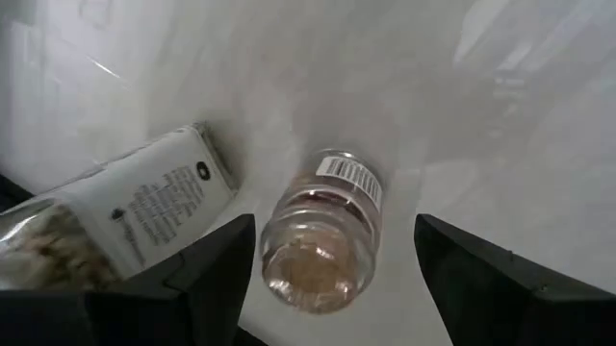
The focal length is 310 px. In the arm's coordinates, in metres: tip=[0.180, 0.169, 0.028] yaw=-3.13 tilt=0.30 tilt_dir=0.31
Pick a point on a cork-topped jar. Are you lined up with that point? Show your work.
Cork-topped jar: pixel (322, 231)
Spot straight below the gripper: (338, 230)
Gap right in the picture ≈ -0.002 m
Gap up in the picture ≈ 0.009 m
Picture right, in the arm's axes = (cos(yaw), sin(yaw)) = (cos(-3.13), sin(-3.13)) = (-1.000, -0.012)
Picture up, in the arm's axes = (-sin(yaw), cos(yaw)) = (0.012, -1.000)
Move = gap right × picture right + gap up × picture up = -0.002 × (-1.000, -0.012) + 0.009 × (0.012, -1.000) = (0.002, -0.009) m
Target = tip + move = (0.180, 0.169) + (0.002, -0.009) = (0.182, 0.160) m
Length of the move = √(0.002² + (-0.009)²) = 0.009 m
Lined up (within 0.02 m)? 0.009 < 0.02, so yes
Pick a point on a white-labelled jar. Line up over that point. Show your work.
White-labelled jar: pixel (126, 216)
Spot straight below the gripper: (338, 230)
Gap right in the picture ≈ -0.067 m
Gap up in the picture ≈ 0.009 m
Picture right, in the arm's axes = (cos(yaw), sin(yaw)) = (cos(-3.13), sin(-3.13)) = (-1.000, -0.012)
Picture up, in the arm's axes = (-sin(yaw), cos(yaw)) = (0.012, -1.000)
Move = gap right × picture right + gap up × picture up = -0.067 × (-1.000, -0.012) + 0.009 × (0.012, -1.000) = (0.067, -0.008) m
Target = tip + move = (0.180, 0.169) + (0.067, -0.008) = (0.247, 0.161) m
Length of the move = √(0.067² + (-0.008)²) = 0.067 m
Lined up before moving (within 0.02 m)? 0.067 ≥ 0.02, so no
